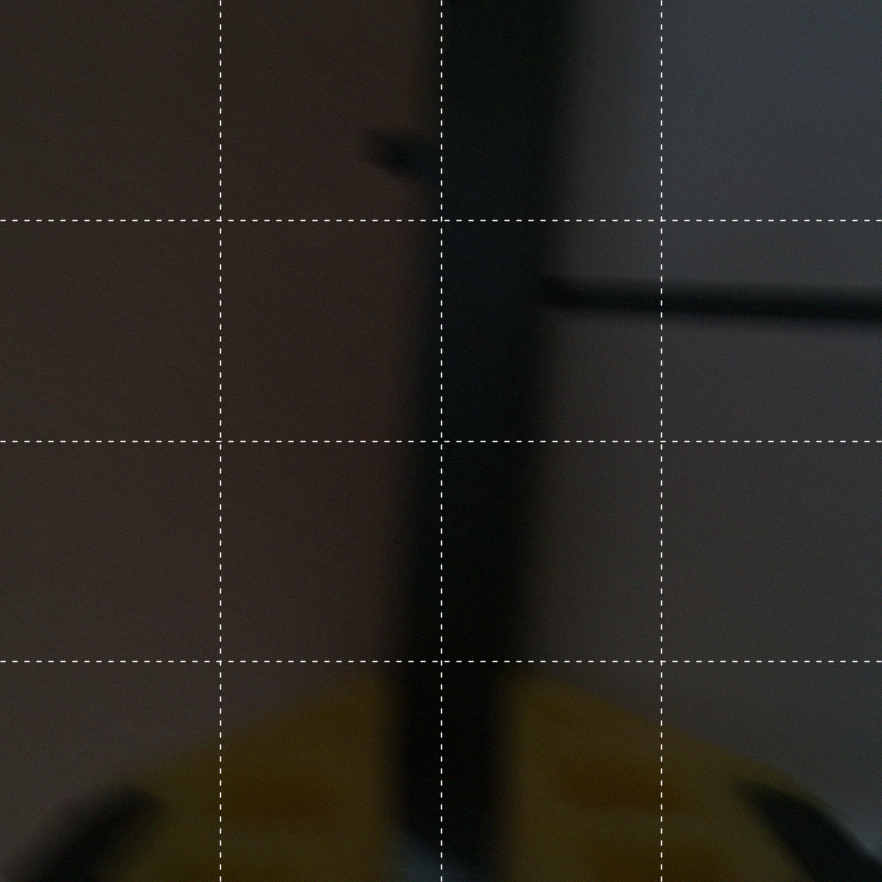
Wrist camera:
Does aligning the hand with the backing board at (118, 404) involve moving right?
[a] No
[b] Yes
[a] No
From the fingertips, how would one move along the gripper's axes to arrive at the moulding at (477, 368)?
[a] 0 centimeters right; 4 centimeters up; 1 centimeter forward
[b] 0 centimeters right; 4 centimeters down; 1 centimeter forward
[a] 0 centimeters right; 4 centimeters up; 1 centimeter forward
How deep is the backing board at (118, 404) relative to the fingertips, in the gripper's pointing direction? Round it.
4 centimeters
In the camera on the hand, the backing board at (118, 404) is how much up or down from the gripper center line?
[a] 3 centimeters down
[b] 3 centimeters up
[b] 3 centimeters up
